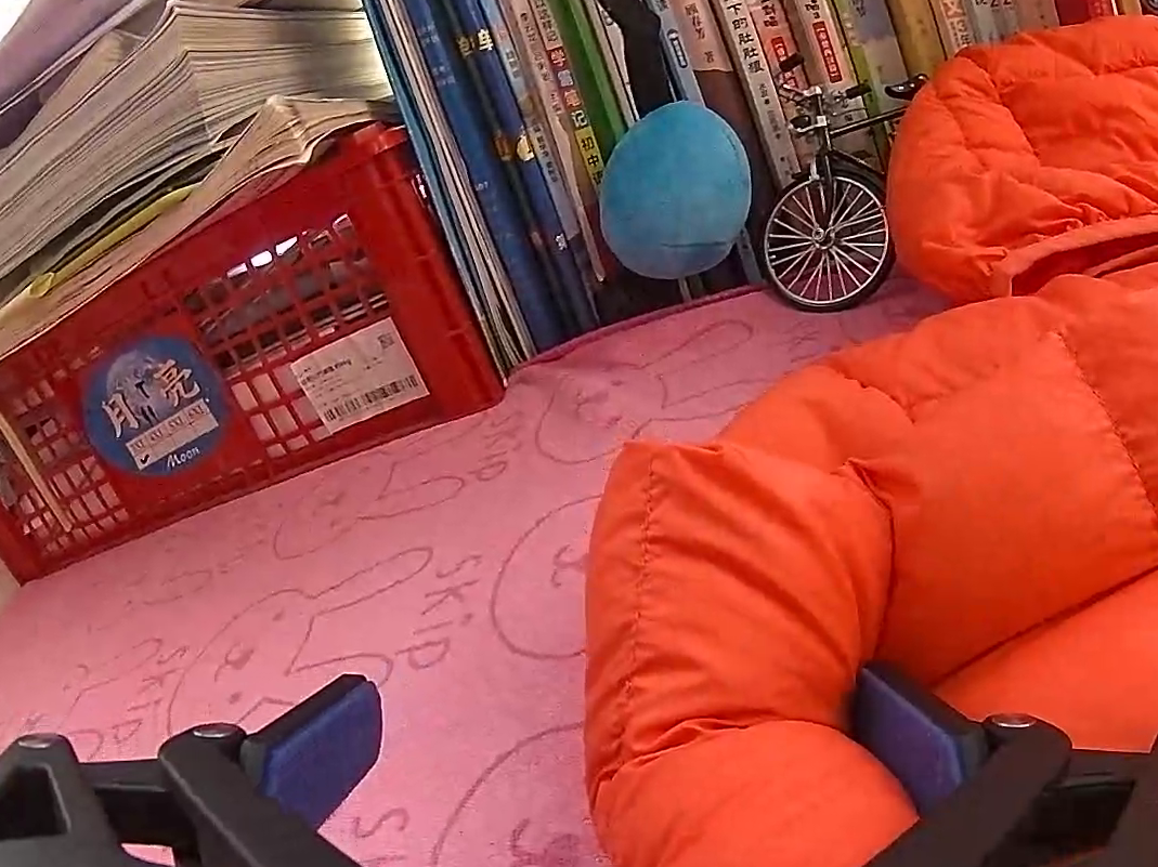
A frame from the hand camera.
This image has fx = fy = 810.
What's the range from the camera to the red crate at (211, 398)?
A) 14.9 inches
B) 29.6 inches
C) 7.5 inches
A) 14.9 inches
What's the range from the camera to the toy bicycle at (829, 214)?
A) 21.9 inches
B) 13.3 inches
B) 13.3 inches
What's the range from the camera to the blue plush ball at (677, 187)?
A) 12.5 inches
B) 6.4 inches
A) 12.5 inches
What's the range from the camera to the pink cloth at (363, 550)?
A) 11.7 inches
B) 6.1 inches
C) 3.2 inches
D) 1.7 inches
A) 11.7 inches
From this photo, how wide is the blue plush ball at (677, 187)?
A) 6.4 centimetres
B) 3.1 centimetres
A) 6.4 centimetres
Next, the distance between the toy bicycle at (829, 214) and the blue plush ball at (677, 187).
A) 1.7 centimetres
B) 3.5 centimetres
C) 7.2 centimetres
C) 7.2 centimetres
